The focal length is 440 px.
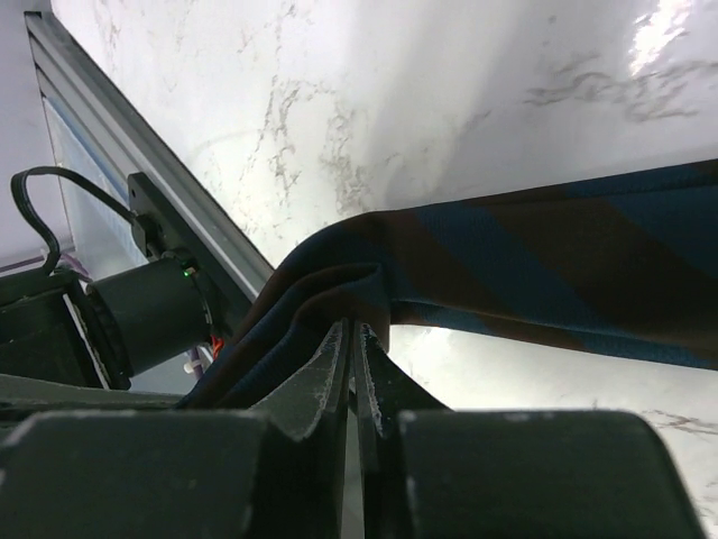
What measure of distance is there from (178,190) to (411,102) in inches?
8.15

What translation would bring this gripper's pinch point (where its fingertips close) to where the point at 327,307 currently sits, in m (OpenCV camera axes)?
(-0.008, -0.008, 0.003)

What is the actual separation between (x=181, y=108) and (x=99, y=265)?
0.350 meters

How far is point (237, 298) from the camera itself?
0.266 metres

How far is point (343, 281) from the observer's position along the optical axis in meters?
0.156

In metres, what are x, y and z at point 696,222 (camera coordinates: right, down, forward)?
(0.071, -0.010, 0.090)

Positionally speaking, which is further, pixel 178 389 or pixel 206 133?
pixel 178 389

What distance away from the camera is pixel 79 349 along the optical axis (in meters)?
0.220

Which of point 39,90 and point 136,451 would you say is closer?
point 136,451

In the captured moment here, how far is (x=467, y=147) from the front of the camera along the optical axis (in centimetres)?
13.0

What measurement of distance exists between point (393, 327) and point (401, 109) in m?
0.087

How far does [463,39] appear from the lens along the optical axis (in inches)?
4.71

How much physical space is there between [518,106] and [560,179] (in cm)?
2.2

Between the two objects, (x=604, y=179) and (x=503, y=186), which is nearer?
(x=604, y=179)

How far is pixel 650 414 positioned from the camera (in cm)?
12.0

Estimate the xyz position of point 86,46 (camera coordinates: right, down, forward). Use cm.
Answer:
(-19.6, -16.2, 31.4)

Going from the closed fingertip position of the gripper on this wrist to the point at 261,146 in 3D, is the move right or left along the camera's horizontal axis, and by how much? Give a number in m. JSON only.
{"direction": "left", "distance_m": 0.042}

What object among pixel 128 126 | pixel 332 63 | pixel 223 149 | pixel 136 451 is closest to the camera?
pixel 136 451

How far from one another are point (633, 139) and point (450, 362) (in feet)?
0.321

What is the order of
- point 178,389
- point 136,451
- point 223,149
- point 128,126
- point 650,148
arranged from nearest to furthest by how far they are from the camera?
point 136,451, point 650,148, point 223,149, point 128,126, point 178,389

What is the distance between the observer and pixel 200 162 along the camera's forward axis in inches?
9.99

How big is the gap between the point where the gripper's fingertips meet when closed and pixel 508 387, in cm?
5.8

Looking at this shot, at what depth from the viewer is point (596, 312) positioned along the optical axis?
109mm

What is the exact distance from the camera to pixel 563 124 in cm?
10.9

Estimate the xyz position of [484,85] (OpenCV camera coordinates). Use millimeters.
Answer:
(35, -51, 120)

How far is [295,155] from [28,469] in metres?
0.171

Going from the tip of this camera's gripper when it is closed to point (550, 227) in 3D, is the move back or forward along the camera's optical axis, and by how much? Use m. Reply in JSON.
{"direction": "back", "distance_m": 0.036}
